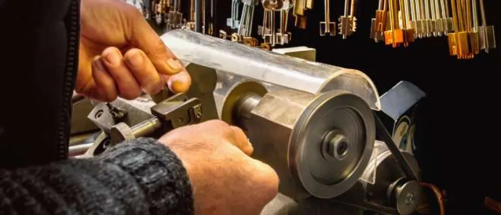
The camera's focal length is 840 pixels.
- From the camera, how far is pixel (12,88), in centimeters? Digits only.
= 53.7
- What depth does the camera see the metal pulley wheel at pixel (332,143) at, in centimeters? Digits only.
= 75.0
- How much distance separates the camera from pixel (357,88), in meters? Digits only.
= 0.785
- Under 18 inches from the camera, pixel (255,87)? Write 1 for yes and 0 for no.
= 0
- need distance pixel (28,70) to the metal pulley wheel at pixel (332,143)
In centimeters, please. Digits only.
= 30.7
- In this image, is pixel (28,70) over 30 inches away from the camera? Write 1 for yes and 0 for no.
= 0
